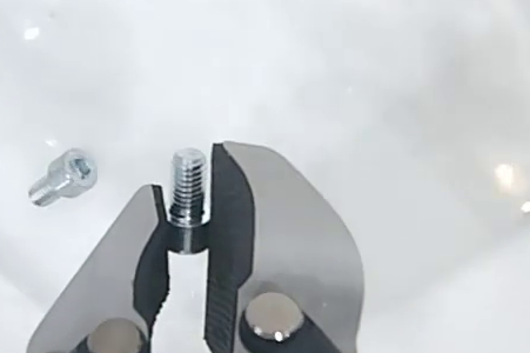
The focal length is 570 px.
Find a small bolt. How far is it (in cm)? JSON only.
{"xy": [188, 177], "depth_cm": 12.0}
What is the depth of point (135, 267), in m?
0.101
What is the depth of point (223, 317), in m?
0.105
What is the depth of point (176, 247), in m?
0.116
